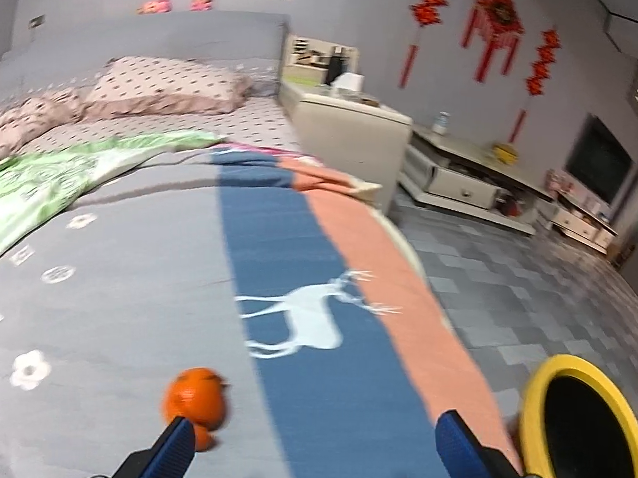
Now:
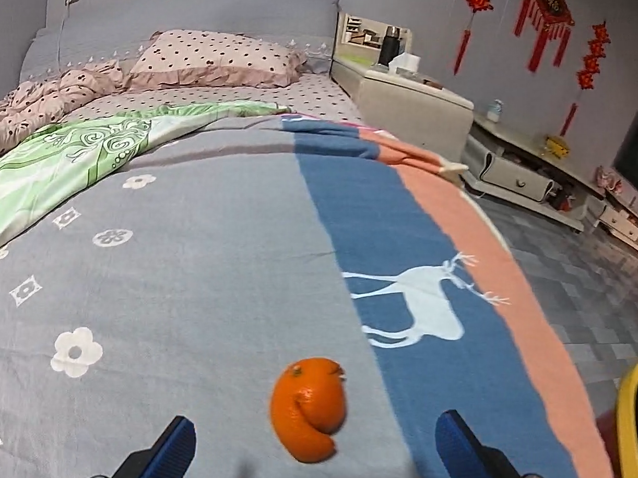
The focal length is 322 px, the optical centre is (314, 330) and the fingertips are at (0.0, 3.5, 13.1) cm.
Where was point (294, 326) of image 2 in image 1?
[193, 344]
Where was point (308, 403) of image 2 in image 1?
[187, 402]
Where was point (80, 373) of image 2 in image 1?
[33, 386]
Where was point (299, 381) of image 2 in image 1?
[182, 385]
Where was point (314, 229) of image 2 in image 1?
[220, 259]
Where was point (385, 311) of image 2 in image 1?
[268, 327]
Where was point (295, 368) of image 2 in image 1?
[181, 375]
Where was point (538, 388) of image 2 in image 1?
[418, 388]
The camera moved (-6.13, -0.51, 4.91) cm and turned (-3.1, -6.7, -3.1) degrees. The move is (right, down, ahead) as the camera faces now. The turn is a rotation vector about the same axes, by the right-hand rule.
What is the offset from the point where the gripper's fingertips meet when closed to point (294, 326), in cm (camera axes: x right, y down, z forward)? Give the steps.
Match in image 1: (193, 344)
Lens distortion: too large to triangulate
Estimated depth ≈ 23.5 cm
Right of the camera = (x - centre x) × depth / focal length = (294 - 314) × 23.5 / 322 = -1.5 cm
Down from the camera = (y - centre y) × depth / focal length = (326 - 330) × 23.5 / 322 = -0.3 cm
From the fingertips = (right, down, depth) - fingertips = (-1.5, -0.3, 23.5) - (0.0, 3.5, 13.1) = (-1.5, -3.8, 10.4) cm
Would closing now pinch that exact spot? no
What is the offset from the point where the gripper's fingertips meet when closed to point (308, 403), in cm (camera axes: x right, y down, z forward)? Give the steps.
Match in image 1: (187, 402)
Lens distortion: too large to triangulate
Estimated depth ≈ 16.7 cm
Right of the camera = (x - centre x) × depth / focal length = (308 - 314) × 16.7 / 322 = -0.3 cm
Down from the camera = (y - centre y) × depth / focal length = (403 - 330) × 16.7 / 322 = 3.8 cm
From the fingertips = (right, down, depth) - fingertips = (-0.3, 3.8, 16.7) - (0.0, 3.5, 13.1) = (-0.3, 0.3, 3.6) cm
Would closing now pinch that exact spot? no
